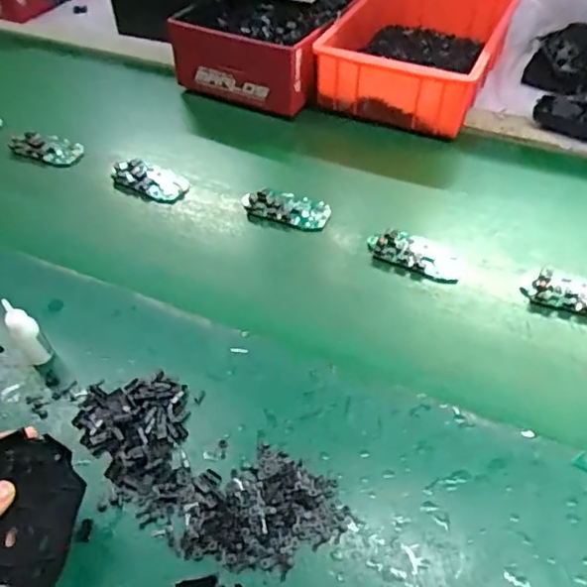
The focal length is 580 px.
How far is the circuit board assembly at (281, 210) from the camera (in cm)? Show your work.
Opposite edges: (242, 197), (329, 220)
Real size: about 9.9 cm
Size in the image = sqrt((329 - 242)^2 + (220 - 197)^2) = 90 px
Depth = focal length * real size / size in the image = 580 * 9.9 / 90 = 63.8 cm
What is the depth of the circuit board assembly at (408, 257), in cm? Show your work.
Opposite edges: (368, 239), (460, 273)
Real size: about 10.1 cm
Size in the image = sqrt((460 - 368)^2 + (273 - 239)^2) = 98 px
Depth = focal length * real size / size in the image = 580 * 10.1 / 98 = 59.8 cm
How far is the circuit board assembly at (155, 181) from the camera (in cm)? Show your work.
Opposite edges: (112, 167), (185, 195)
Real size: about 9.1 cm
Size in the image = sqrt((185 - 112)^2 + (195 - 167)^2) = 78 px
Depth = focal length * real size / size in the image = 580 * 9.1 / 78 = 67.7 cm
